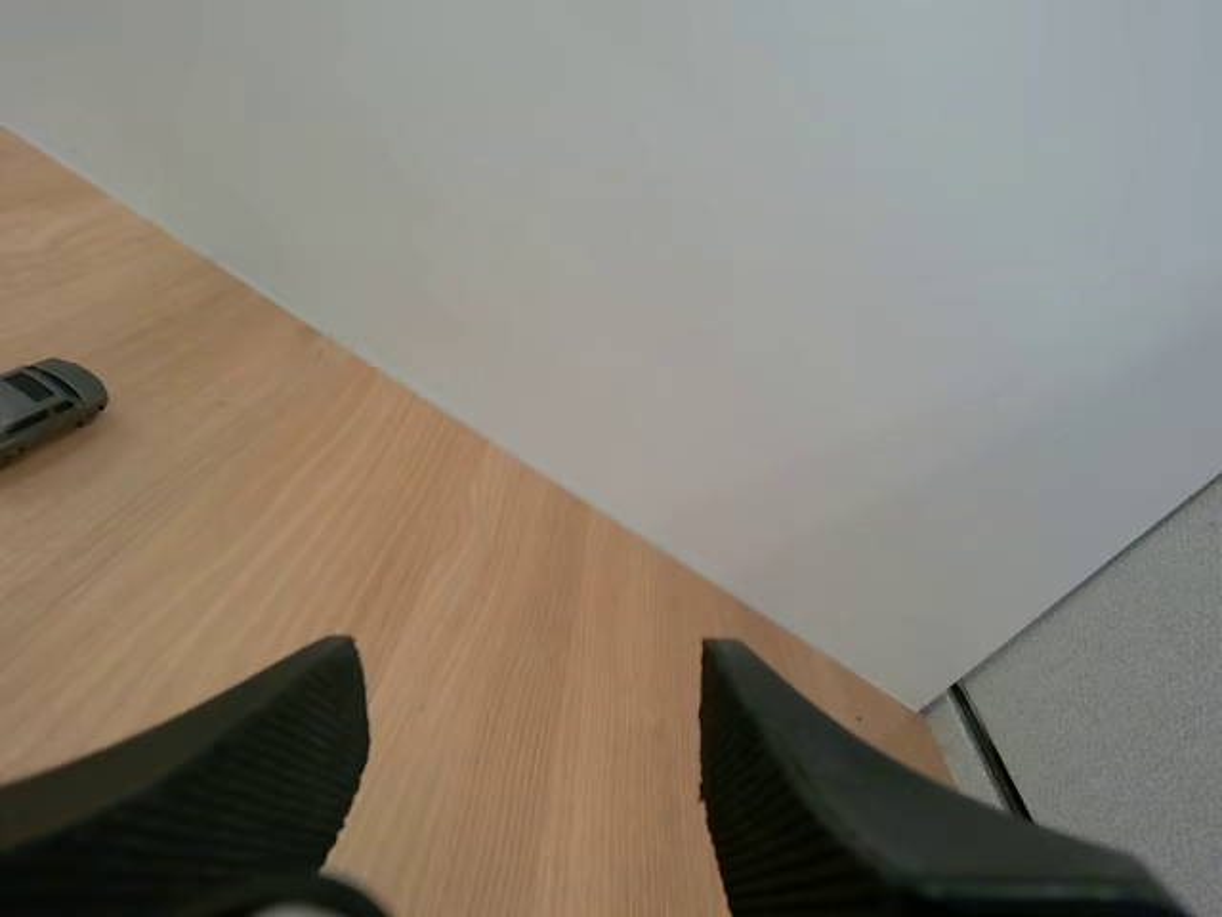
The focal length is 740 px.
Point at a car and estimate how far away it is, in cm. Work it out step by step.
Pixel: (48, 404)
Opposite edges: (25, 364), (56, 432)
Size in the image = √((56 - 25)² + (432 - 364)²) = 75 px
Real size ≈ 2.7 cm
Distance from the camera = focal length · real size / size in the image = 740 · 2.7 / 75 = 26.6 cm
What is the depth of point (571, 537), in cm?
47.4
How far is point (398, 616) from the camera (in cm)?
33.0
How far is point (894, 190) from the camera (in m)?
0.416
